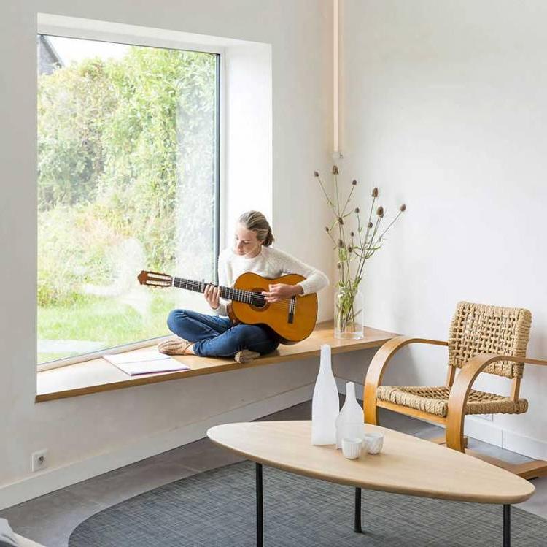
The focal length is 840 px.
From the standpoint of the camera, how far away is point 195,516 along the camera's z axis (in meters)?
3.29

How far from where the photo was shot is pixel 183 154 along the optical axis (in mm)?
4465

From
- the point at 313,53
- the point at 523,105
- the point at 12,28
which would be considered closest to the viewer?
the point at 12,28

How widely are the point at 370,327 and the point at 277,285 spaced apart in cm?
95

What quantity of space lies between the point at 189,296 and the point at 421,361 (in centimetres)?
130

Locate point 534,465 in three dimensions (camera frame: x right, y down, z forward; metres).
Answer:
(1.16, 0.85, 3.72)

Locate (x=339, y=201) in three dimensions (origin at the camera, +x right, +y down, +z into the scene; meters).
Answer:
(0.39, -0.42, 4.90)

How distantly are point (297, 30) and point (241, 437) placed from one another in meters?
2.55

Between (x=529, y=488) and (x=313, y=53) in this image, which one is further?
(x=313, y=53)

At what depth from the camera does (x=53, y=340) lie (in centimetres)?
390

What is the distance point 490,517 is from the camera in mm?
3248

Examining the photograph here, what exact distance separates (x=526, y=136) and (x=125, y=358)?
2148mm

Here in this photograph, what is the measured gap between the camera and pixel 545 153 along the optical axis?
12.4 ft

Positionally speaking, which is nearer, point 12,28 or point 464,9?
point 12,28

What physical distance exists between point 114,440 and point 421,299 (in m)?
1.76

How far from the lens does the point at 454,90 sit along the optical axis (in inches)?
164

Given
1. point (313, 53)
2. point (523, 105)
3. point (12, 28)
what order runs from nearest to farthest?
point (12, 28) < point (523, 105) < point (313, 53)

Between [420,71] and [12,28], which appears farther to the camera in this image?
[420,71]

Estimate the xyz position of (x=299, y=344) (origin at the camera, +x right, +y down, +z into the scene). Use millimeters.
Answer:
(136, 370, 4387)

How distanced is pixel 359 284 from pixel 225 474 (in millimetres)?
1530

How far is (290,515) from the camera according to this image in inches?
130

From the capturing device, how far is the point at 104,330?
13.6 ft

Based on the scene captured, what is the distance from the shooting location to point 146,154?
14.1ft
